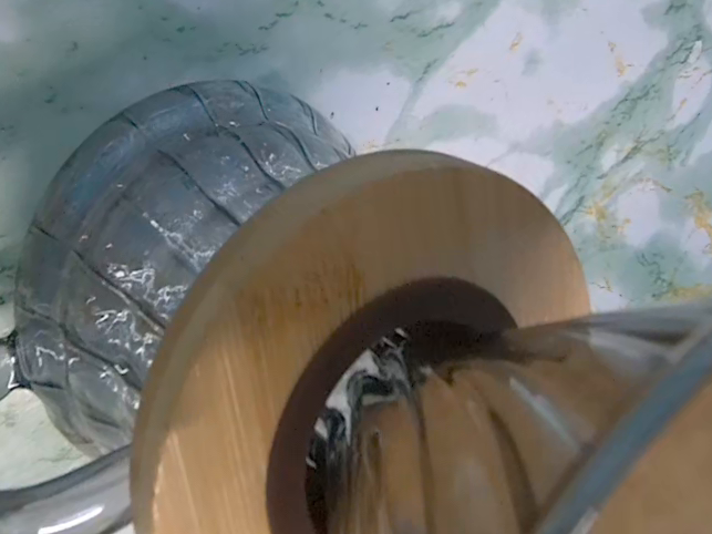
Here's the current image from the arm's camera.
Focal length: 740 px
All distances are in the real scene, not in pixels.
- How long would a straight line from the spot at pixel (x=456, y=88) to the spot at pixel (x=574, y=297) be? No need to be exact.
- 13 centimeters.
- distance camera the spot at pixel (x=456, y=88)
No need to be exact.
- 27 centimeters.
- Report the depth value at the spot at pixel (x=116, y=318). No need to be exact.
- 17 centimeters.
- Depth estimate for the spot at pixel (x=574, y=297), please. No need to be exact.
- 16 centimeters.
- Depth to the spot at pixel (x=16, y=359), please. No need to be exact.
- 19 centimeters.
